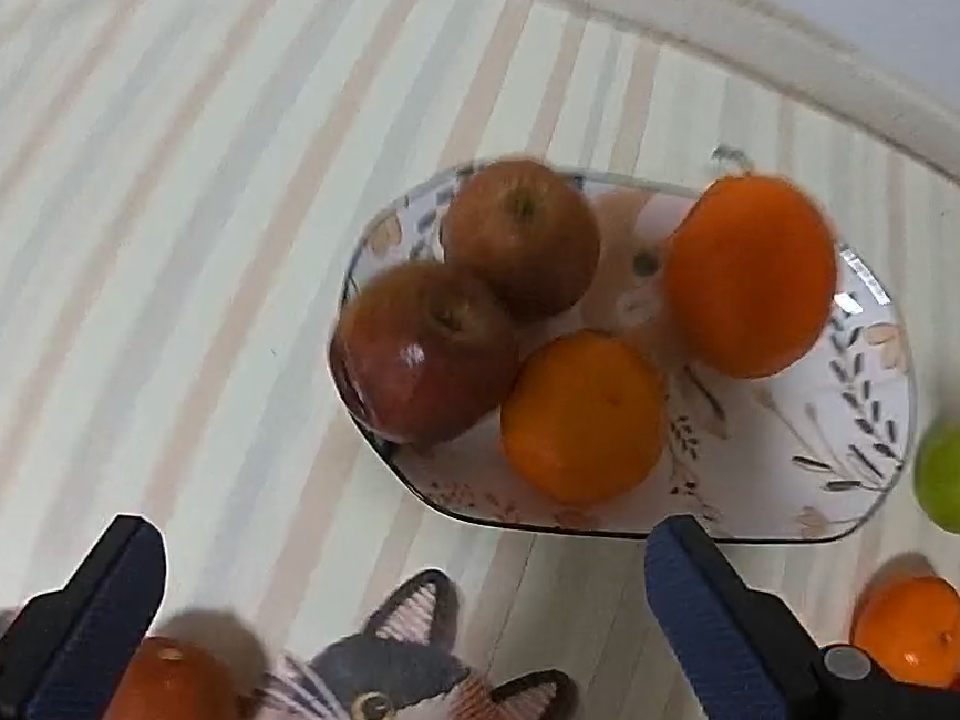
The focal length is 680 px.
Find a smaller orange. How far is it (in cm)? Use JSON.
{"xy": [582, 410], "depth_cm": 23.0}
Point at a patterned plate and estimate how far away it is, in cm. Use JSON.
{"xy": [854, 433], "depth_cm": 27.4}
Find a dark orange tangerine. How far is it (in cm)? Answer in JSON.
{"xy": [175, 705], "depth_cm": 20.0}
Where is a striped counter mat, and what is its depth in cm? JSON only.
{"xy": [133, 203], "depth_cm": 31.9}
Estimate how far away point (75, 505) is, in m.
0.269
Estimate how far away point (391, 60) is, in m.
0.353
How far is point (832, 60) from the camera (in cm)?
32.3
